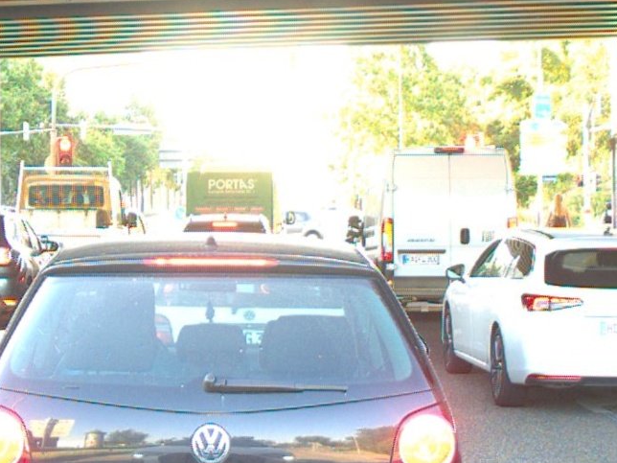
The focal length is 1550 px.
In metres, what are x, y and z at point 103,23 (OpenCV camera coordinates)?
(-4.09, -3.97, 30.65)

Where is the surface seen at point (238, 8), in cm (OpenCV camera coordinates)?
(-134, -406, 2944)

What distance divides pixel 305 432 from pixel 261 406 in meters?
0.15

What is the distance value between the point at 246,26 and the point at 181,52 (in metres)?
4.67

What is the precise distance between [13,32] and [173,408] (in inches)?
1128

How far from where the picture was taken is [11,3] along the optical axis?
88.9 feet

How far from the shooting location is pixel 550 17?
31469mm

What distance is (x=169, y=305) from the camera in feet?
14.6

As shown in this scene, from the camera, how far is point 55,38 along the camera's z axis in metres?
33.6

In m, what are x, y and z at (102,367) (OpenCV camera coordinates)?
(-0.58, 0.37, 4.34)

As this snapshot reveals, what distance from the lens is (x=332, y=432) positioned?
14.5 feet

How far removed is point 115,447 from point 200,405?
0.27 m

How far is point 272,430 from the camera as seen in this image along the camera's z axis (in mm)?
4322

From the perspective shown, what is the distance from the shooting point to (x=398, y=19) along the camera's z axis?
31.6m

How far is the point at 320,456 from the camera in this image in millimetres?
4320

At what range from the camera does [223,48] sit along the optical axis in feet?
119
